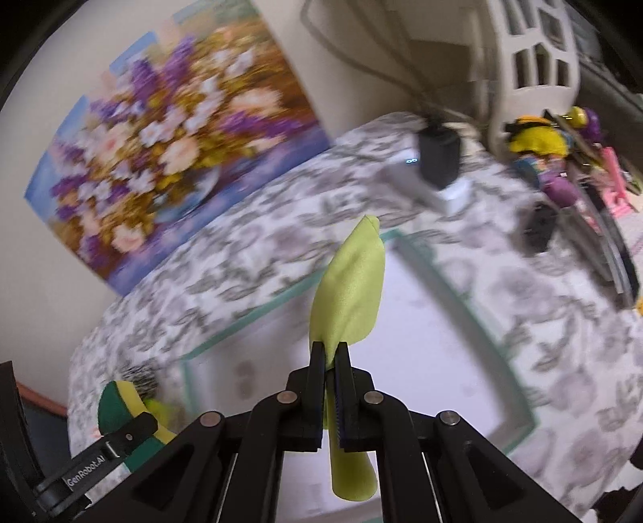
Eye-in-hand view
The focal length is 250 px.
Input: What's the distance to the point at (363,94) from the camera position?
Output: 39.7 cm from the camera.
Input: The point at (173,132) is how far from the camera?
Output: The point at (173,132) sits about 29.3 cm away.
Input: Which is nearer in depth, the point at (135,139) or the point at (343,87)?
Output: The point at (135,139) is the nearer one.
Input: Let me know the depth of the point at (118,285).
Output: Around 42.1 cm.
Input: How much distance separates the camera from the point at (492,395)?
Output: The camera is 15.4 cm from the point at (492,395).
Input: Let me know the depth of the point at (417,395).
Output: Looks like 18.0 cm.
